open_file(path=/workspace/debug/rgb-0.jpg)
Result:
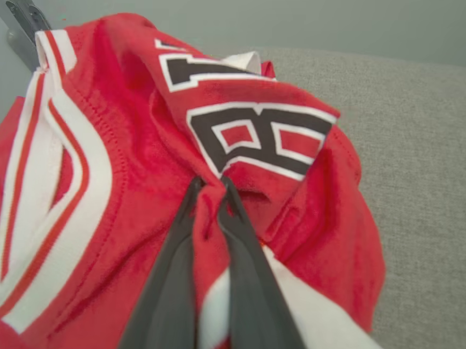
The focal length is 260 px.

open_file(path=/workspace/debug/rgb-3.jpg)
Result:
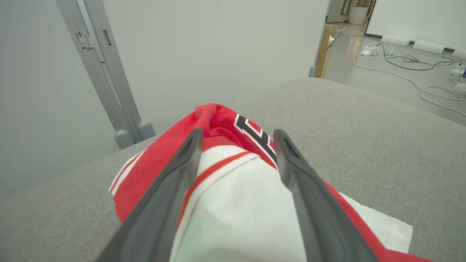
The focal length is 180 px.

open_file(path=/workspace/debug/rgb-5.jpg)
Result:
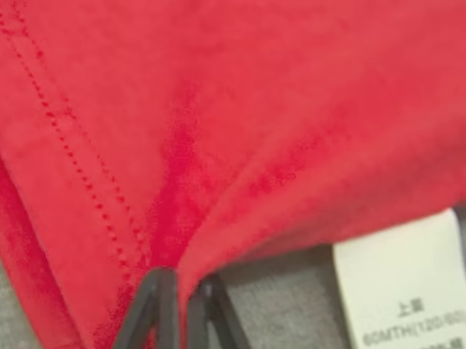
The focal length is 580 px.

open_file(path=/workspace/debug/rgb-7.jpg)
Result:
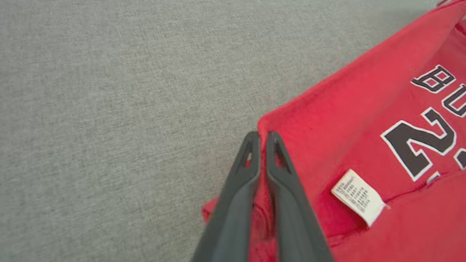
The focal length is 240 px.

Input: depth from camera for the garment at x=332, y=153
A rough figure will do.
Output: 142 mm
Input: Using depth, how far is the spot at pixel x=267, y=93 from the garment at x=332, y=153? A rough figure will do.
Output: 70 mm
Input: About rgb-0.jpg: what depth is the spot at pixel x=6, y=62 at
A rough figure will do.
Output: 495 mm
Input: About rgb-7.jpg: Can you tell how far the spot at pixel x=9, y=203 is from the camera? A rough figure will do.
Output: 131 mm
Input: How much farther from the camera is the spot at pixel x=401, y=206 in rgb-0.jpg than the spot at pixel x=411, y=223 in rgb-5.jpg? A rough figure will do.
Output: 39 mm
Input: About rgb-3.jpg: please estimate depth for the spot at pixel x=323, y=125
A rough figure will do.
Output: 333 mm
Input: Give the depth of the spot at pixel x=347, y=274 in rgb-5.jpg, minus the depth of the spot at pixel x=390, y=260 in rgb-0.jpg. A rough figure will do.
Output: -31 mm
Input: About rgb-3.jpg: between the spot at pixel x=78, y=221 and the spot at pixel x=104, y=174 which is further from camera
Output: The spot at pixel x=104, y=174
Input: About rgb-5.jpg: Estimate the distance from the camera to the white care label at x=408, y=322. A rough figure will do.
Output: 110 mm
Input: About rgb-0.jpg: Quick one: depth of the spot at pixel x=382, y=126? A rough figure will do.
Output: 187 mm
